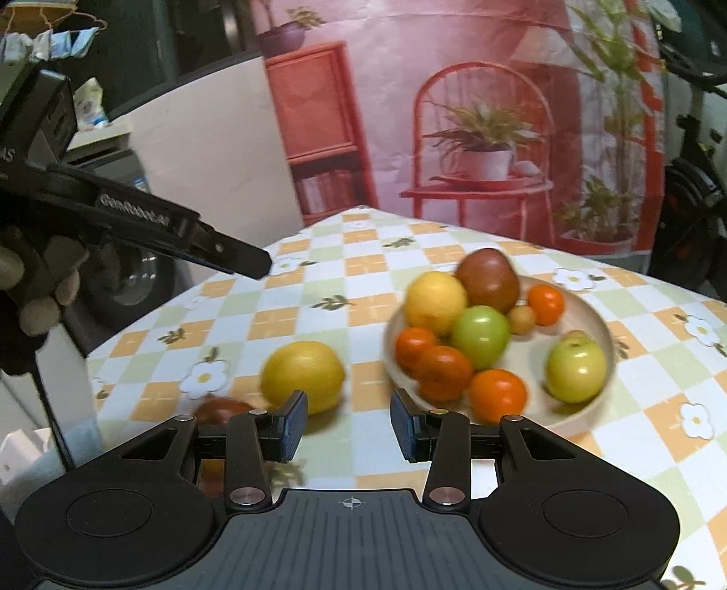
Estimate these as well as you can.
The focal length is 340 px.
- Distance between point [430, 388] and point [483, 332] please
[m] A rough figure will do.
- Approx. 0.06 m.
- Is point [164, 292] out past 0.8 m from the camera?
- Yes.
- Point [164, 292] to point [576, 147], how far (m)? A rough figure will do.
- Approx. 1.45 m.
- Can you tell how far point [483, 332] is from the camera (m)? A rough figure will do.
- Approx. 0.23 m.
